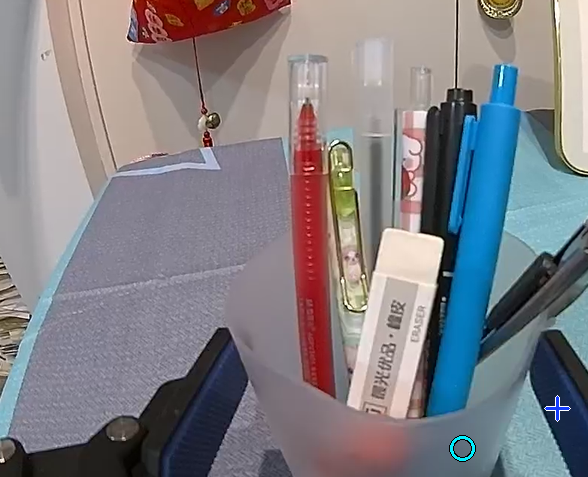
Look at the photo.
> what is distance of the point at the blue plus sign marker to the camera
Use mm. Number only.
84
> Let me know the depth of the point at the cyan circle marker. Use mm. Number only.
89
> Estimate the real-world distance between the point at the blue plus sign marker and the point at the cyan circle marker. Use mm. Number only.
23
